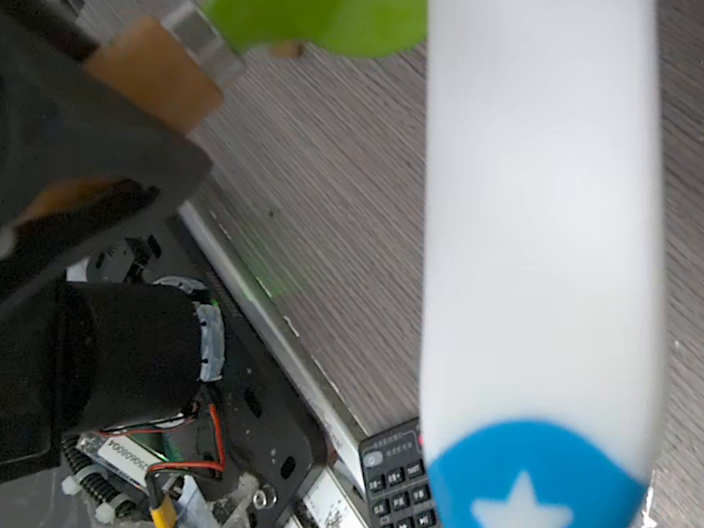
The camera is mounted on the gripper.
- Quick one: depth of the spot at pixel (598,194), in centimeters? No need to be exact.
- Around 8 centimeters.
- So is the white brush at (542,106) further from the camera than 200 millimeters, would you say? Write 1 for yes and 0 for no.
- 0
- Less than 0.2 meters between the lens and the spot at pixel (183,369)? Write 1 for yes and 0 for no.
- 0
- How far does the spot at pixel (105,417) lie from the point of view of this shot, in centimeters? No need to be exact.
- Around 31 centimeters.
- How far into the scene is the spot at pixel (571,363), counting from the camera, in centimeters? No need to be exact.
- Around 8 centimeters.
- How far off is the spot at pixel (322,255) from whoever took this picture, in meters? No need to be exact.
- Around 0.31 meters.
